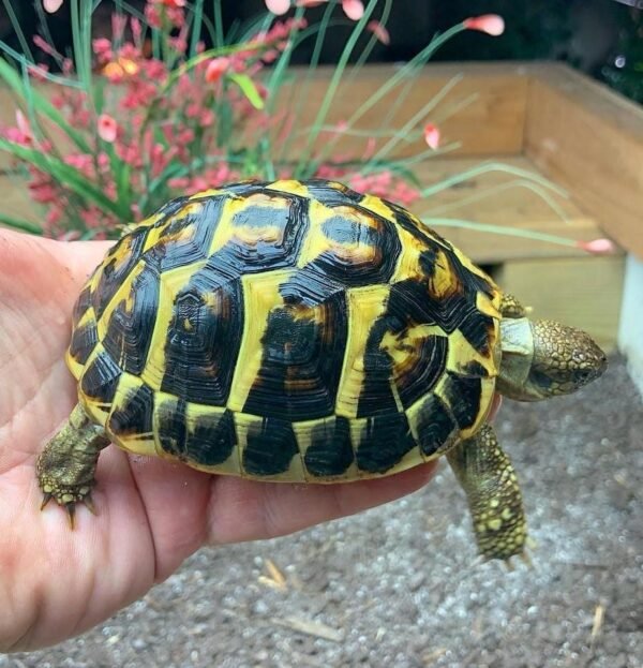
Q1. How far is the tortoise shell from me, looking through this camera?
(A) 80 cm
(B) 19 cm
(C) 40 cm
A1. C

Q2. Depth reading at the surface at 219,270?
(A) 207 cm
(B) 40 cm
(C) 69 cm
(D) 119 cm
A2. B

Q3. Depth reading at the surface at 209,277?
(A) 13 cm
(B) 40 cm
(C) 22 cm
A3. B

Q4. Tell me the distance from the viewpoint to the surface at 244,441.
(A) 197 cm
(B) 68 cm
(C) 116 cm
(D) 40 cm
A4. D

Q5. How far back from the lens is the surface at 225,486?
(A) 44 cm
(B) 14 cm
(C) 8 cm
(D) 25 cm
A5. A

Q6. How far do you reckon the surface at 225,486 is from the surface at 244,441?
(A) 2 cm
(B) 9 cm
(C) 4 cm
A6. C

